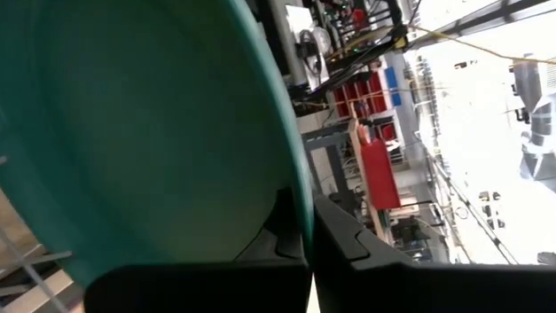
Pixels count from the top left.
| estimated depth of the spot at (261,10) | 85.2 cm |
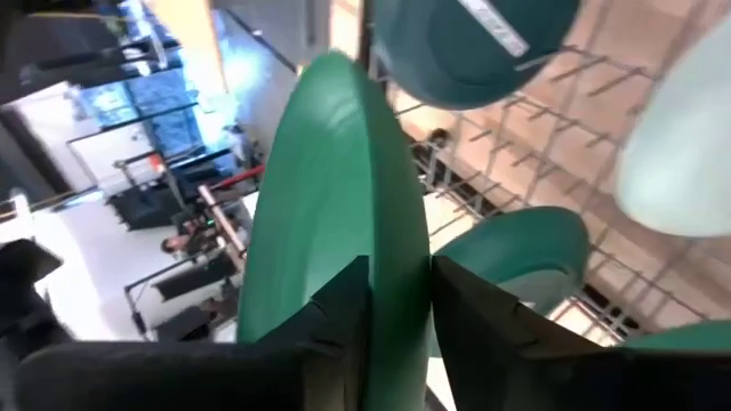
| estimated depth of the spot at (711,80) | 15.9 cm |
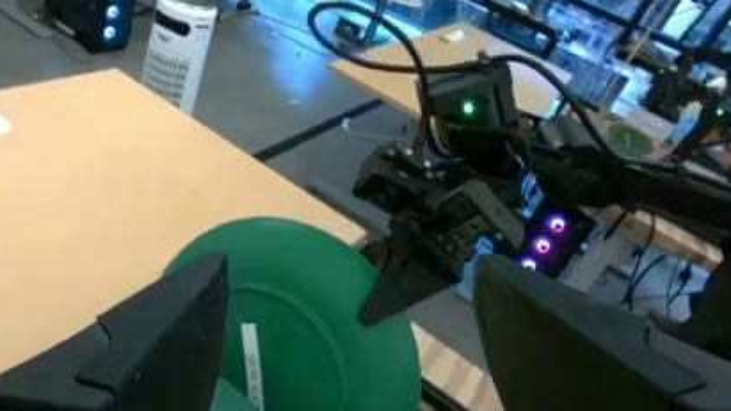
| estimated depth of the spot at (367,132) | 340.6 cm |
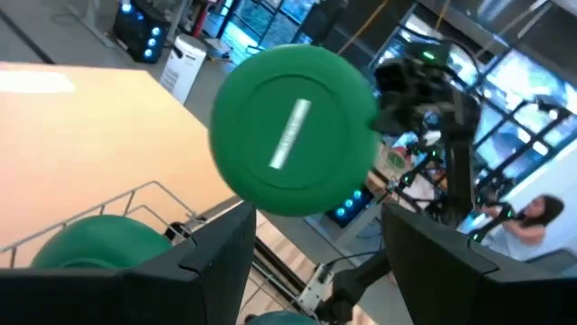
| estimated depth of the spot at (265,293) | 73.6 cm |
